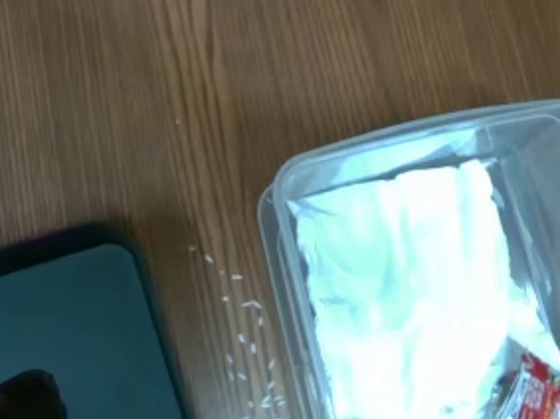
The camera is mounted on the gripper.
Q1. Pixel 250,155 is how far from the camera?
a: 157.2 cm
b: 101.9 cm
c: 66.0 cm
d: 42.8 cm
A1. d

Q2. What's the camera's distance to pixel 40,325?
a: 16.7 cm
b: 40.1 cm
c: 25.9 cm
d: 10.8 cm
A2. b

Q3. How far away from the viewer does pixel 557,364 sit?
a: 21.6 cm
b: 40.4 cm
A3. b

Q4. If I'm looking through this camera, how far away is pixel 412,135?
a: 59.0 cm
b: 101.7 cm
c: 34.2 cm
A4. c

